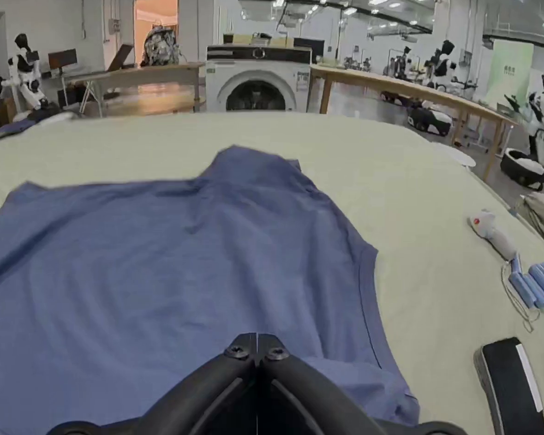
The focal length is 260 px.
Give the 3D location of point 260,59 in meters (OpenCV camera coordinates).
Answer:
(-0.050, -0.868, 1.273)

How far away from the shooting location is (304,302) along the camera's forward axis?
271mm

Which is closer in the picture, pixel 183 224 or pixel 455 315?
pixel 455 315

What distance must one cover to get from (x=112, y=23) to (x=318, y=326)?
23.207 ft

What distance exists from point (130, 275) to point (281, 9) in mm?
8631

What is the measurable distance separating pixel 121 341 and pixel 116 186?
1.003 feet

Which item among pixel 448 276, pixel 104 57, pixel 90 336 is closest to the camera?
pixel 90 336

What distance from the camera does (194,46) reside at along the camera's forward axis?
202.01 inches

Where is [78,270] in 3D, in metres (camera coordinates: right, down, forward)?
(-0.251, 0.068, 0.275)

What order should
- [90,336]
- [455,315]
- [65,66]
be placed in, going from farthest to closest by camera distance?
[65,66] > [455,315] > [90,336]

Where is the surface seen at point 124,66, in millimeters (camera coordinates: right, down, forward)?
(-1067, -1120, 1519)

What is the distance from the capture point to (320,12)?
6180 millimetres

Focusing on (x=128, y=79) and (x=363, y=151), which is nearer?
(x=363, y=151)

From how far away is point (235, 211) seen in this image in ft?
1.276

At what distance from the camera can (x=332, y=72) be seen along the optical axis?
1.346 meters

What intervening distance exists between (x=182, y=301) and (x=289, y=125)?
713 mm

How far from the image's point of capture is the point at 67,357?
184 mm

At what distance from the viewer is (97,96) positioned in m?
1.542

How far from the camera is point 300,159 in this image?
1.961 feet

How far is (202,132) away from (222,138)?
0.090m

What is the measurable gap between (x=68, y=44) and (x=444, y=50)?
7.173m

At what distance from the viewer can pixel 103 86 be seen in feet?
4.665

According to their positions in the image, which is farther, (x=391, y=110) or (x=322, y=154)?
(x=391, y=110)
